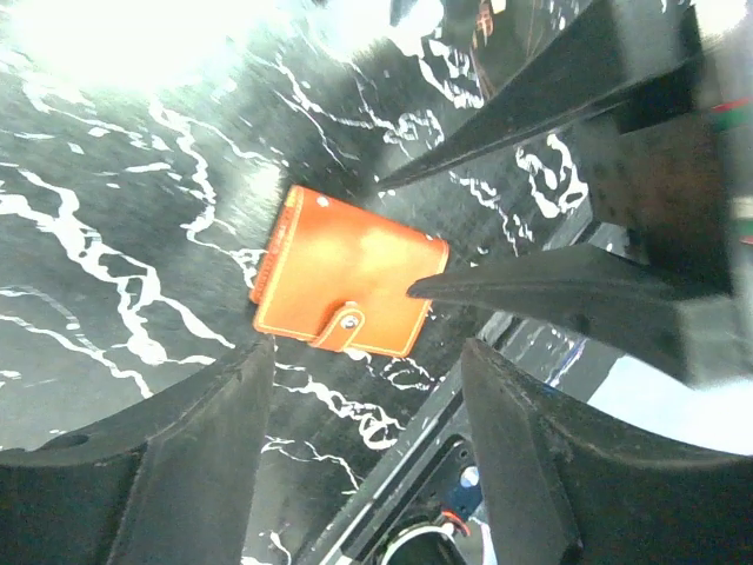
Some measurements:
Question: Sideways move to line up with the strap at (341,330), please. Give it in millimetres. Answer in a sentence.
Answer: The left-right offset of the strap at (341,330) with respect to the end effector is 15 mm left.

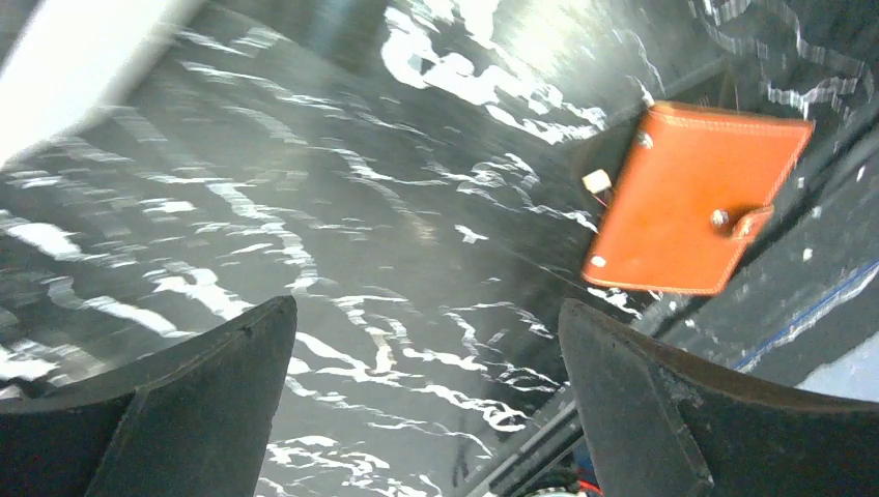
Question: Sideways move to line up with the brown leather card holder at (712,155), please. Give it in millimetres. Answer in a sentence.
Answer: The left-right offset of the brown leather card holder at (712,155) with respect to the end effector is 142 mm right.

